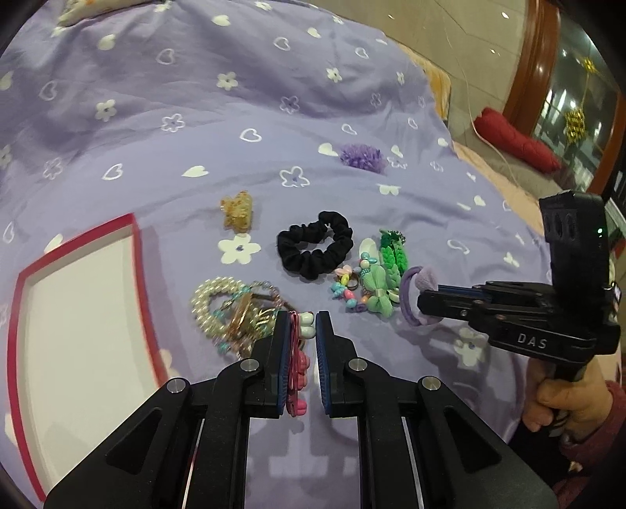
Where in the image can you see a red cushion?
[517,143]

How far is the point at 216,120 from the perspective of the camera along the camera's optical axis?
378 mm

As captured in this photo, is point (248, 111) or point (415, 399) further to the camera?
point (248, 111)

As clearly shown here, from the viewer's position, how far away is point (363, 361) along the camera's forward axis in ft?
0.26

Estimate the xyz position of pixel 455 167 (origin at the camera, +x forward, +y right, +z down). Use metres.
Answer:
(0.588, 0.467, -0.275)

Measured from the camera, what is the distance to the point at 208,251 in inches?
9.26

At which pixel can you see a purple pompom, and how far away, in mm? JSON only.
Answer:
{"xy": [362, 157], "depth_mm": 374}

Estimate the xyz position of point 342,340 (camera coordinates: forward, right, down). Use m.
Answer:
(0.095, 0.017, 0.034)

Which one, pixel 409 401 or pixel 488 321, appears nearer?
pixel 409 401

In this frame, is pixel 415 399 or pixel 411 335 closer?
pixel 415 399

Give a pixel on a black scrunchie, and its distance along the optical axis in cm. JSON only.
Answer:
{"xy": [315, 245], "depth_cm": 25.9}

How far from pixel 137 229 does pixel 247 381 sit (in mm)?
234

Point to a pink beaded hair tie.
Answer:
[297,364]

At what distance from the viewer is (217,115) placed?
0.38 m

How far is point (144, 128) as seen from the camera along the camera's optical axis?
31.3 centimetres

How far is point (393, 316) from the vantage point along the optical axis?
0.695 feet

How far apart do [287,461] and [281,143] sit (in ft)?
1.44

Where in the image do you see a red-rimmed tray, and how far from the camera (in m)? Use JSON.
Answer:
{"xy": [135, 239], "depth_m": 0.206}

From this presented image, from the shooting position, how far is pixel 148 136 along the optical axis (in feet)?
1.04

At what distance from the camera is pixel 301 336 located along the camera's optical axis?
0.384ft

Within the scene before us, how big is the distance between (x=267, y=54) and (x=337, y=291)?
0.48 metres
